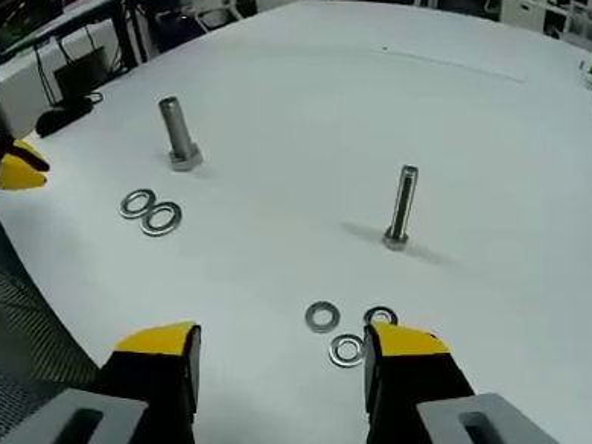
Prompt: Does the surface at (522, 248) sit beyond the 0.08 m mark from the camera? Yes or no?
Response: Yes.

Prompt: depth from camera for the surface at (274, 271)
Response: 0.202 m from the camera.

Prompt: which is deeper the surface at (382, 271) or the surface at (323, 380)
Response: That would be the surface at (382, 271).

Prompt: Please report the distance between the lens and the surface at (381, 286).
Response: Close to 0.188 m.

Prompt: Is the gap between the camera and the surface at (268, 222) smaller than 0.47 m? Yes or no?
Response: Yes.

